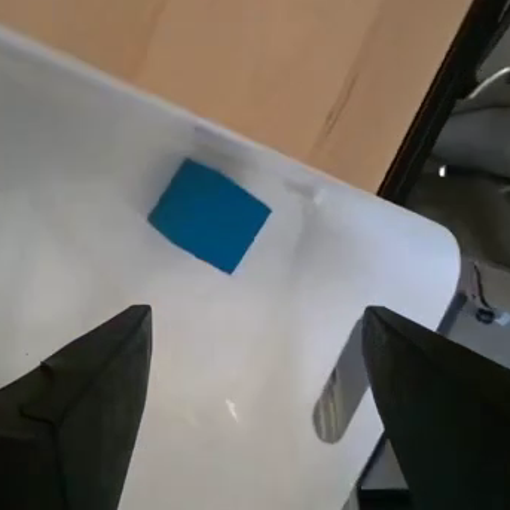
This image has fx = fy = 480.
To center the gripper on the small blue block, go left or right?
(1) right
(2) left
(2) left
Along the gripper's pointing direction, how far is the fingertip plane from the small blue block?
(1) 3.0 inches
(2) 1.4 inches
(1) 3.0 inches
